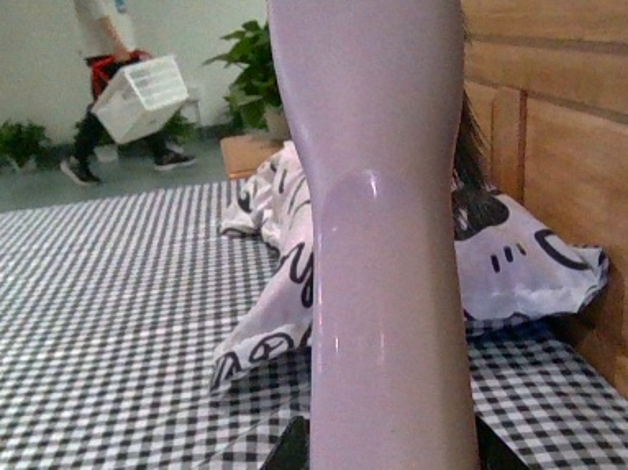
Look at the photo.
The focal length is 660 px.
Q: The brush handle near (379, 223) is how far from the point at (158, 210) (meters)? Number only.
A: 1.311
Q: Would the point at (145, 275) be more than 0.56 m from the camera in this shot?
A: Yes
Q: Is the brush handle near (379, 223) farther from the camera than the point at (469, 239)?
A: No
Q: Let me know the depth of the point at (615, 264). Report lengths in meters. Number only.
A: 0.614
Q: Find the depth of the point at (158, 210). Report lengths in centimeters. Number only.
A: 136.8
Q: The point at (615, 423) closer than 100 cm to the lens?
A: Yes
